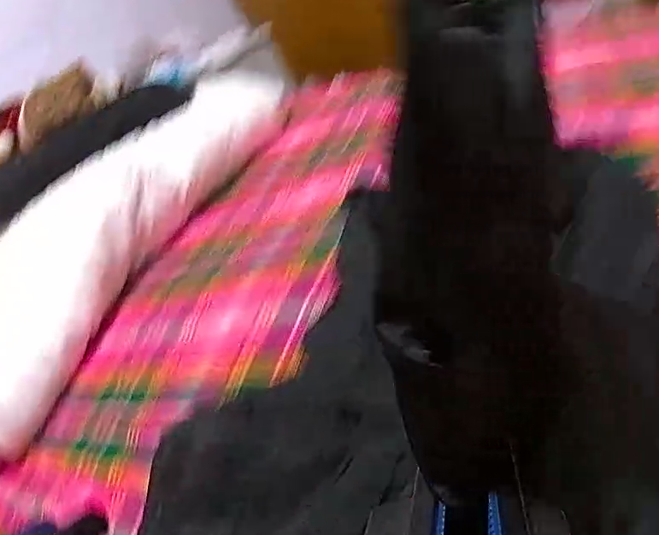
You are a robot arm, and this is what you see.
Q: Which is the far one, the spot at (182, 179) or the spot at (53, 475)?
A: The spot at (182, 179).
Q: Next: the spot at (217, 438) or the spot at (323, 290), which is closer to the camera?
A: The spot at (217, 438).
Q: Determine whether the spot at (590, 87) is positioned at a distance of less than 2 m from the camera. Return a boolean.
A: True
